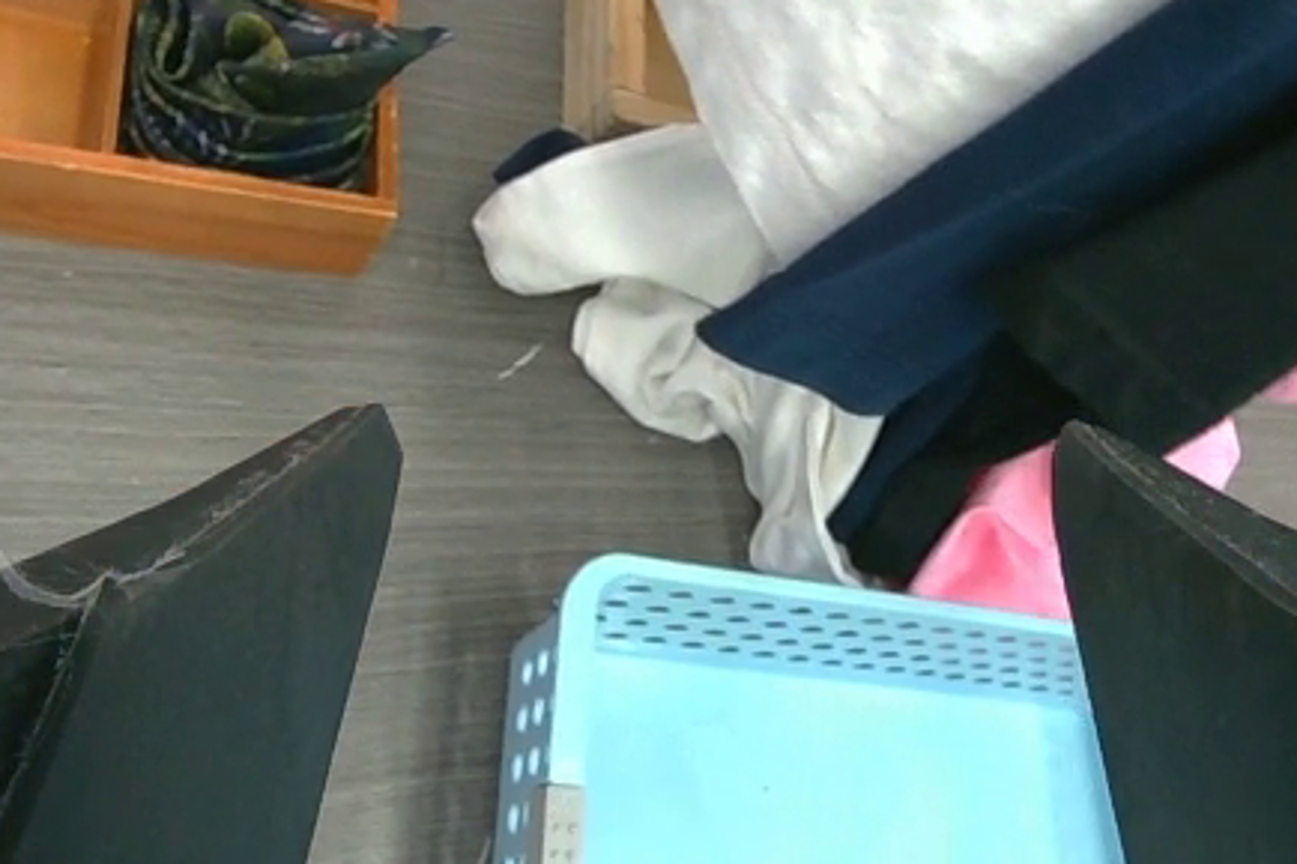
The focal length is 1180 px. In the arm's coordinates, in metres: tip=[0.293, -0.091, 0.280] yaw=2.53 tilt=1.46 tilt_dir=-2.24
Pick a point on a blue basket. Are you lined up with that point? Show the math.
Blue basket: at (787, 796)
Going straight down, the gripper lands at: (278, 774)
Error right in the image: about 0.179 m
Error up in the image: about 0.011 m
Image right, in the arm's axes = (cos(yaw), sin(yaw)) = (cos(2.53), sin(2.53)) = (-0.819, 0.574)
Image up, in the arm's axes = (-sin(yaw), cos(yaw)) = (-0.574, -0.819)
Move = error right * image right + error up * image up = 0.179 * (-0.819, 0.574) + 0.011 * (-0.574, -0.819) = (-0.153, 0.094) m
Target = tip + move = (0.293, -0.091) + (-0.153, 0.094) = (0.140, 0.003) m
Distance to move = sqrt((-0.153)^2 + 0.094^2) = 0.180 m
Lined up (within 0.02 m)? 0.180 >= 0.02, so no
